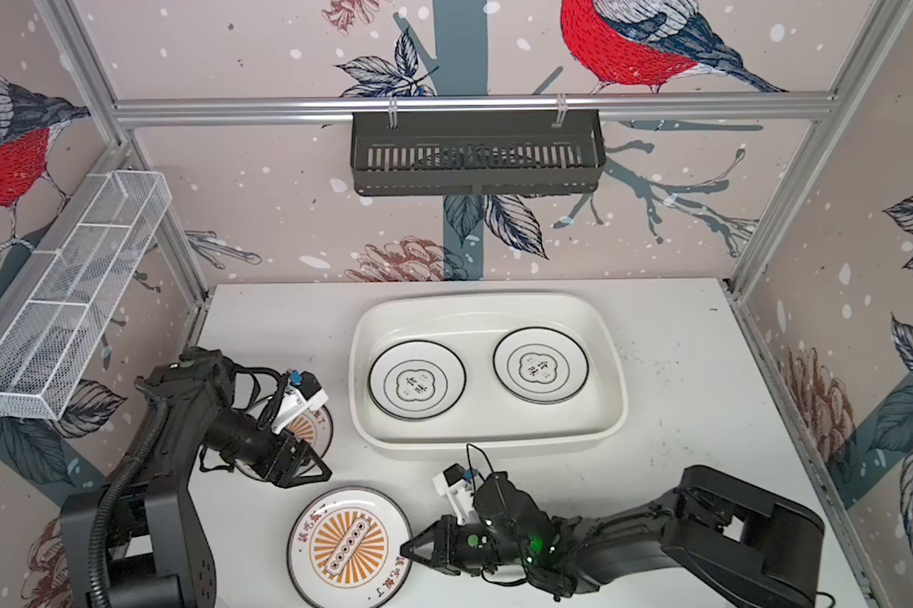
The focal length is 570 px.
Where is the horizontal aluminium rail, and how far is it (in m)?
(15, 103), 0.770 m
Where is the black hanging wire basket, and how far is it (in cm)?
(436, 152), 108.1 cm
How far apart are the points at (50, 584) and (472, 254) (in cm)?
92.2
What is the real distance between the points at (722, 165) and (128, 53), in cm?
103.9
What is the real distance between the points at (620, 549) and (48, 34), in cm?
102.9
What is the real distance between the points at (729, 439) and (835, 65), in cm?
63.1
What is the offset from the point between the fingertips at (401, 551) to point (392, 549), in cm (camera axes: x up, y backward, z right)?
0.1, -0.6, -1.4
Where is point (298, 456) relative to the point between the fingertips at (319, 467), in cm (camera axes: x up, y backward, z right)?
3.5, 8.4, -1.0
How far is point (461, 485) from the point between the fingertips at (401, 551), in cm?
12.9
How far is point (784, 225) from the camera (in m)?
1.116
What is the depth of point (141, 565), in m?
0.465
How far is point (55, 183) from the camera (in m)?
0.844
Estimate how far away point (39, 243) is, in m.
0.796
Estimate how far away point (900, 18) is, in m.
0.825
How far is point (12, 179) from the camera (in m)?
0.767
